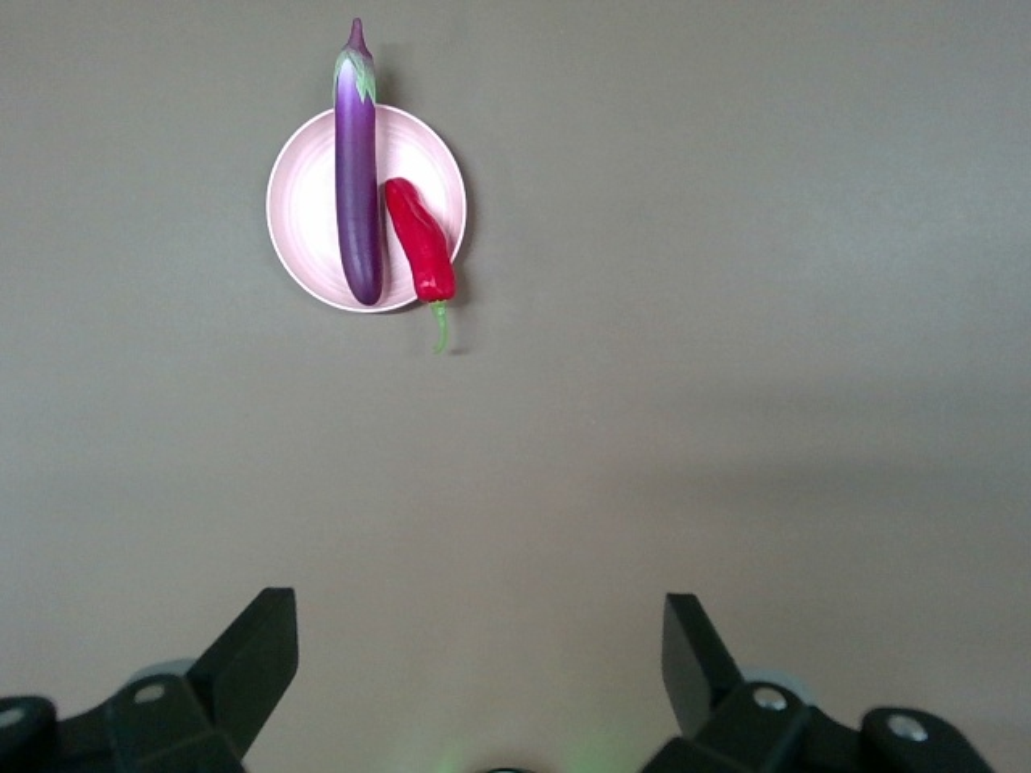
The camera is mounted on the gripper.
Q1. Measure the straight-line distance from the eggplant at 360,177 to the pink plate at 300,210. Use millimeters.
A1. 94 mm

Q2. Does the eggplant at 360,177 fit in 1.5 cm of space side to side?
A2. no

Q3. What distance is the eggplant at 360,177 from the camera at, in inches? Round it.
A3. 23 in

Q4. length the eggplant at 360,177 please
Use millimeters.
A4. 237 mm

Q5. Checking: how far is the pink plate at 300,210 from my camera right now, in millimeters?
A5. 629 mm

